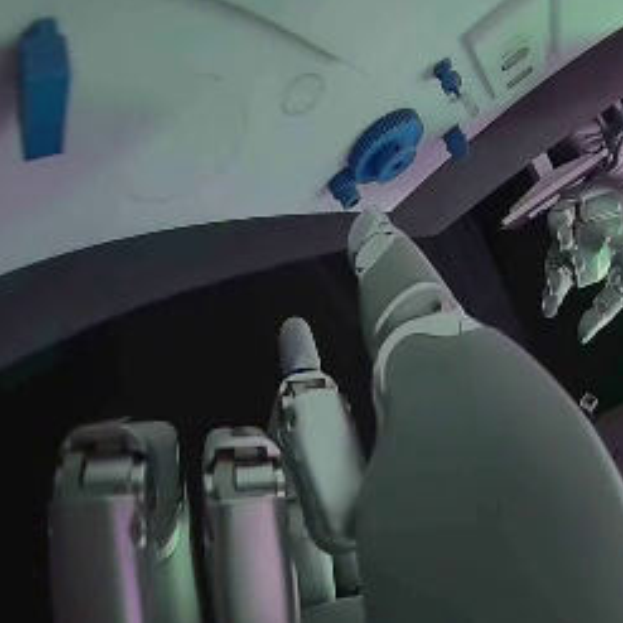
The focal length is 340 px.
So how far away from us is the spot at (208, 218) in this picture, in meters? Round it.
about 0.21m
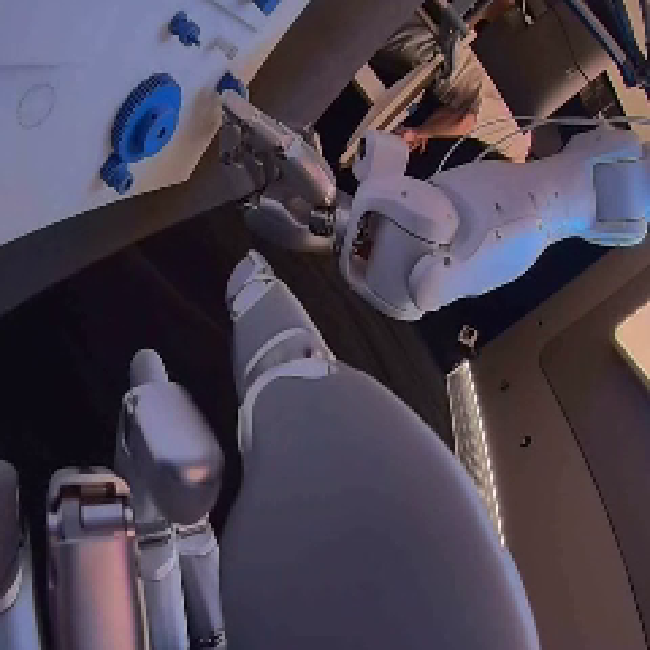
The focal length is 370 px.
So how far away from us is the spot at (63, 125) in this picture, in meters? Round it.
about 0.17m
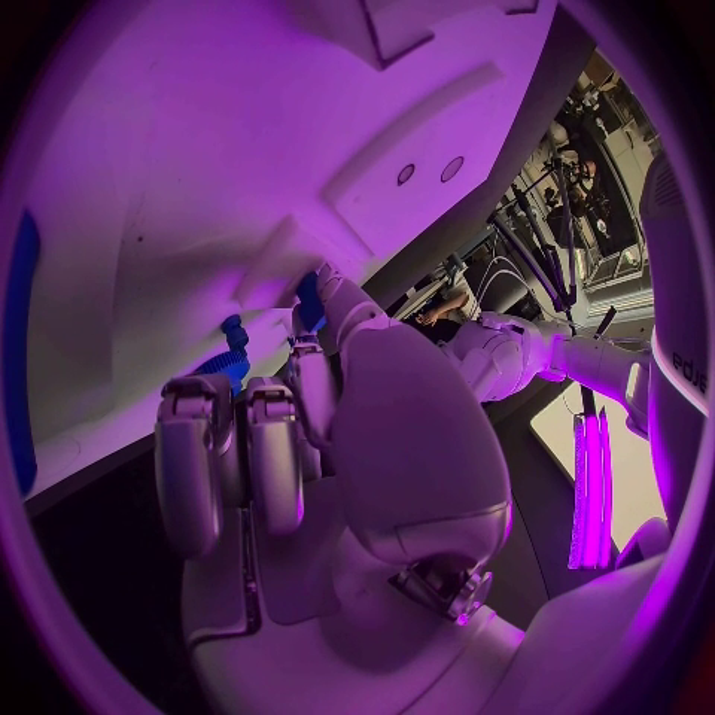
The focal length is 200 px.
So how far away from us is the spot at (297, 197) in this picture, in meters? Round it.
about 0.08m
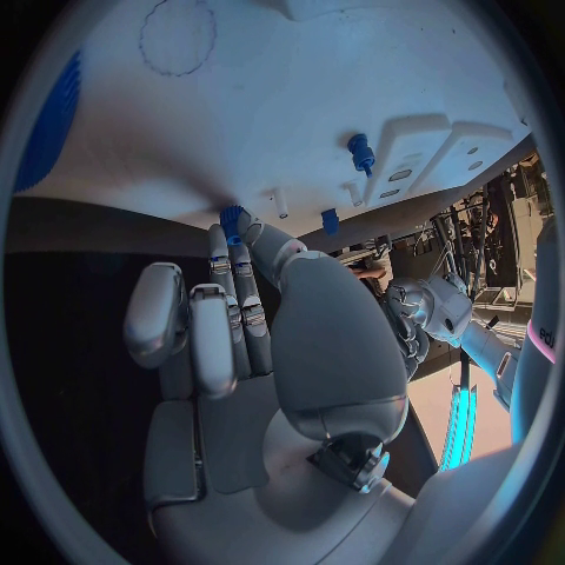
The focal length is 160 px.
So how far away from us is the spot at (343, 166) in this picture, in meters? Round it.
about 0.10m
